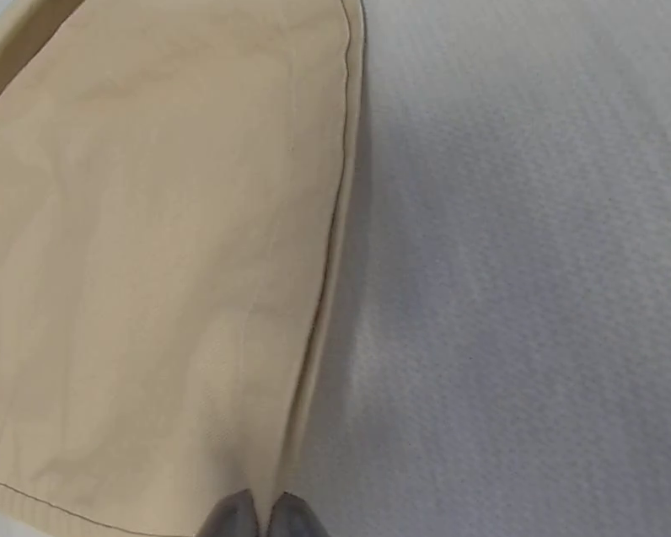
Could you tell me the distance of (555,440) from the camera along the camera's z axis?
7.8cm

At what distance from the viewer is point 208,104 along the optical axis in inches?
5.25

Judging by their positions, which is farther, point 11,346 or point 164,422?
point 11,346

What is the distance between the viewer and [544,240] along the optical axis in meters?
0.087

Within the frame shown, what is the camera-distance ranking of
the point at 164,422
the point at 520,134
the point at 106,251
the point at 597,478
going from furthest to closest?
the point at 106,251
the point at 164,422
the point at 520,134
the point at 597,478

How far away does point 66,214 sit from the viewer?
0.156m

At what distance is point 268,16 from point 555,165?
0.096m

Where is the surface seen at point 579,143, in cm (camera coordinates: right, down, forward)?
(5.3, -2.6, 8.8)

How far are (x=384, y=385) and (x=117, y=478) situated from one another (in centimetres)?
9.1

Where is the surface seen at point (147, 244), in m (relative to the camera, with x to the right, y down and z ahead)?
(-0.060, -0.008, 0.132)

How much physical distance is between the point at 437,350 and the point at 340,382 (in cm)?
2.3

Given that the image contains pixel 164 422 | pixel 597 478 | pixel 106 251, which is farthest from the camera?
pixel 106 251

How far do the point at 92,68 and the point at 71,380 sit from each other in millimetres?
133

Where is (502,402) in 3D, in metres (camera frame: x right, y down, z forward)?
(0.034, 0.026, 0.084)

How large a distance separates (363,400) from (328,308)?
0.075ft

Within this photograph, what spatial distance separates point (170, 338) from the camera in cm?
12.0

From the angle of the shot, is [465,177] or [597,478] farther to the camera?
[465,177]

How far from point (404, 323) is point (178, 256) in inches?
2.77

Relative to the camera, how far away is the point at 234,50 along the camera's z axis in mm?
133

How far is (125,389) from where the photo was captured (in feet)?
0.409

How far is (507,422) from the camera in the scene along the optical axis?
0.082m

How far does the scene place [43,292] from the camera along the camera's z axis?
0.154m

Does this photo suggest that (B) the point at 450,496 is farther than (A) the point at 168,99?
No
